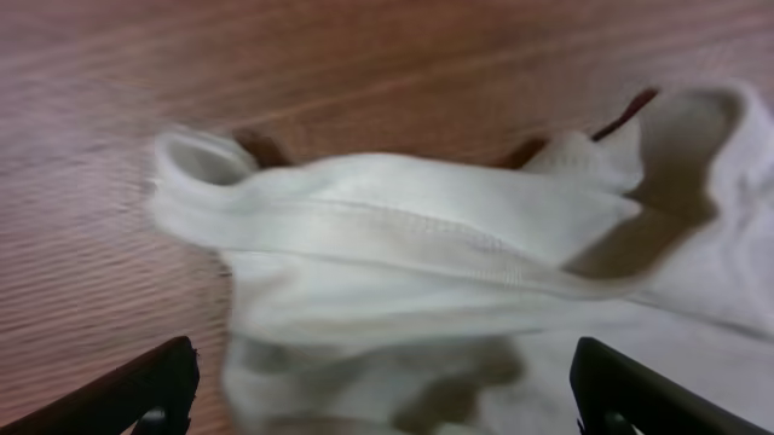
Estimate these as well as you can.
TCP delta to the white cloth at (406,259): Right 0.6 centimeters / up 1.5 centimeters / forward 2.0 centimeters.
